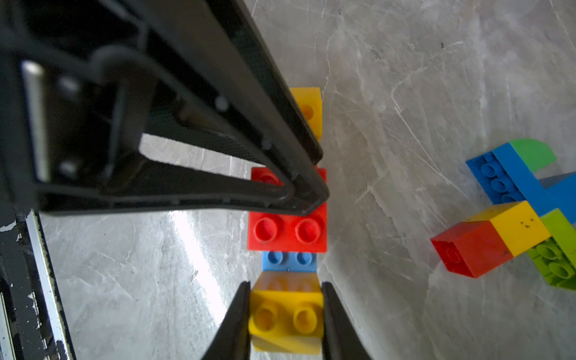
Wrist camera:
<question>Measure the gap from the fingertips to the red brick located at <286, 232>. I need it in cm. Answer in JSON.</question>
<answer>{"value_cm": 3.5}</answer>
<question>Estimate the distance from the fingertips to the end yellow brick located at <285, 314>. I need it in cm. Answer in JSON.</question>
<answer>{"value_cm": 1.8}</answer>
